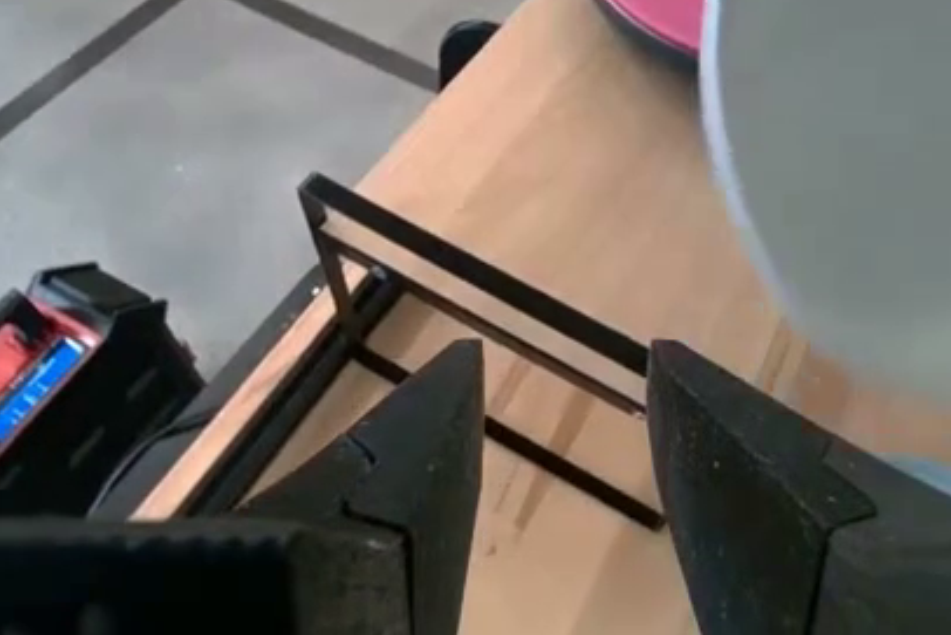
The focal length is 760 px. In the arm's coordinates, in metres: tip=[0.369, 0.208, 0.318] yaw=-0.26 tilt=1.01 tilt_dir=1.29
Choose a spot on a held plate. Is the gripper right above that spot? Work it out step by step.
Held plate: at (935, 97)
Going straight down, the gripper lands at: (526, 633)
Error right in the picture: about 0.131 m
Error up in the picture: about 0.136 m
Picture right, in the arm's axes = (cos(yaw), sin(yaw)) = (cos(-0.26), sin(-0.26)) = (0.966, -0.257)
Picture up, in the arm's axes = (-sin(yaw), cos(yaw)) = (0.257, 0.966)
Move = error right * picture right + error up * picture up = 0.131 * (0.966, -0.257) + 0.136 * (0.257, 0.966) = (0.161, 0.098) m
New position = tip + move = (0.369, 0.208) + (0.161, 0.098) = (0.530, 0.306) m
Distance to move = sqrt(0.161^2 + 0.098^2) = 0.188 m
Lined up (within 0.02 m)? 0.188 >= 0.02, so no
